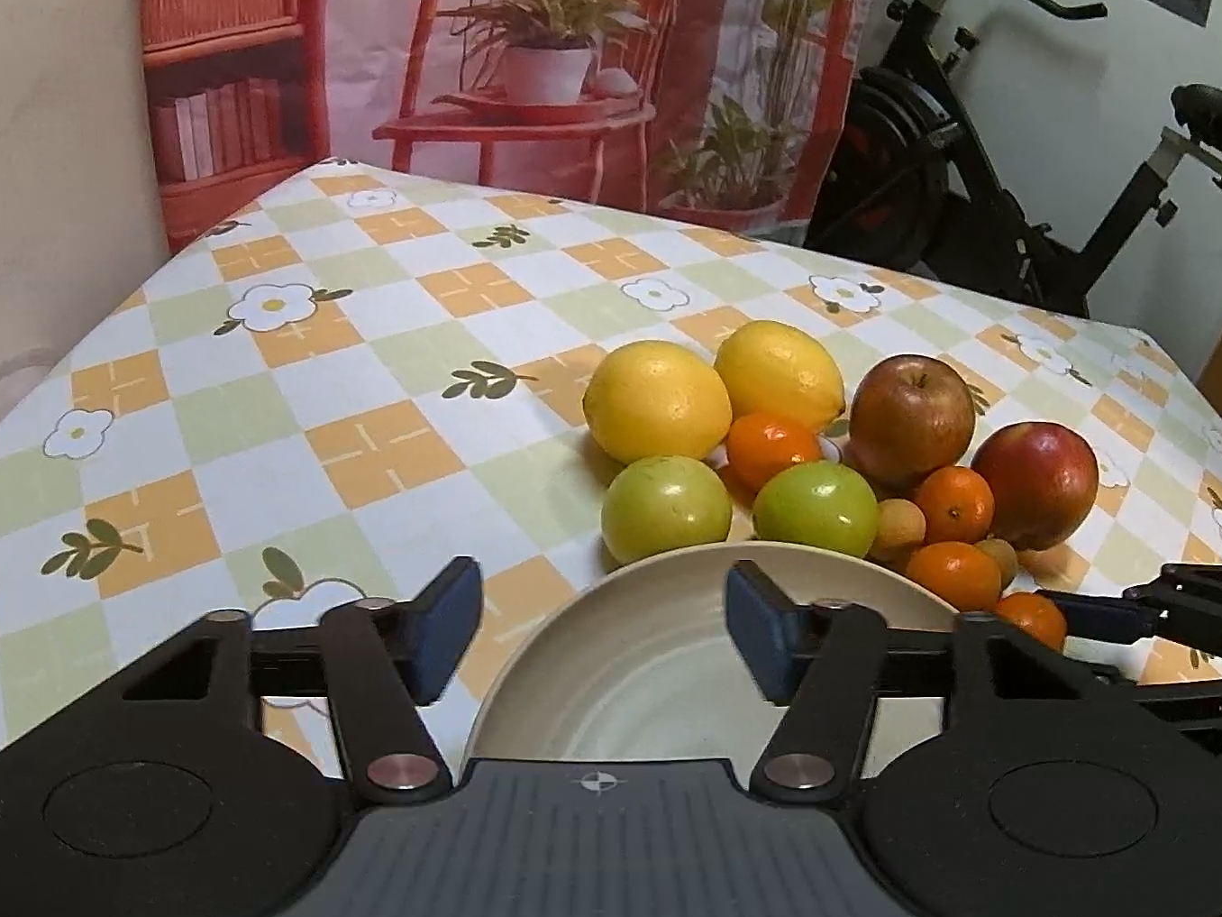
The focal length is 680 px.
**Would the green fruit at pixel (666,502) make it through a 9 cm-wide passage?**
yes

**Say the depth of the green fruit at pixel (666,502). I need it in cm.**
23.5

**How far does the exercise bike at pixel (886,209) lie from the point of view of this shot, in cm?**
132.9

